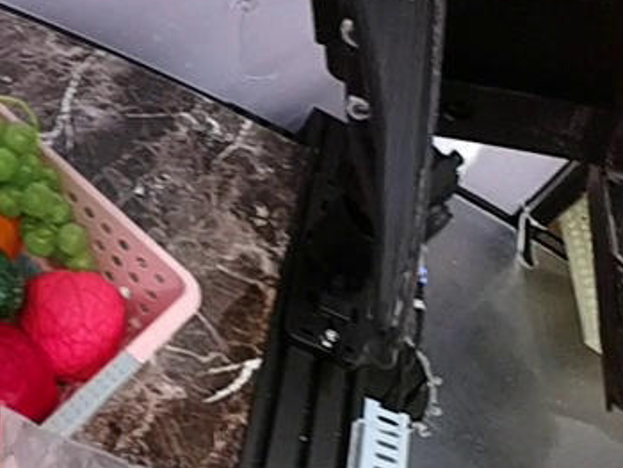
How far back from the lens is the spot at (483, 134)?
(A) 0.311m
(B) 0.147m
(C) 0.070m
(B)
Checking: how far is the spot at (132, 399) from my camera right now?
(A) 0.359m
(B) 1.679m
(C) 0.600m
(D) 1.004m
(A)
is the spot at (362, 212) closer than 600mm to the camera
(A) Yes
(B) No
(A)
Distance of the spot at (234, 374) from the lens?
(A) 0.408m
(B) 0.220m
(A)
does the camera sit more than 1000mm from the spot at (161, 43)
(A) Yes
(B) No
(B)
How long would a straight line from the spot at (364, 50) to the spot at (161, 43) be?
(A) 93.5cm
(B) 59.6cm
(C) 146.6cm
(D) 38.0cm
(B)
